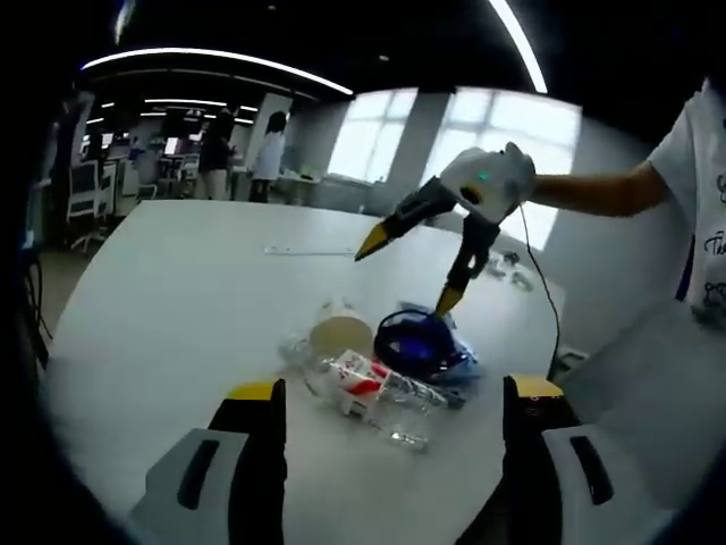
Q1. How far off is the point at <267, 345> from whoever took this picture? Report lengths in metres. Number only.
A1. 0.258

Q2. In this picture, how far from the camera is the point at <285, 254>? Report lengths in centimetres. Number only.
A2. 52.0

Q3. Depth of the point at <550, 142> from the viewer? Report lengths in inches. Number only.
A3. 70.0

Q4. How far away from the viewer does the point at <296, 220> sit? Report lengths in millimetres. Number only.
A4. 835

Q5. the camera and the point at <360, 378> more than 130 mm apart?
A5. yes

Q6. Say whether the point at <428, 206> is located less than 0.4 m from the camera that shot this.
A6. yes

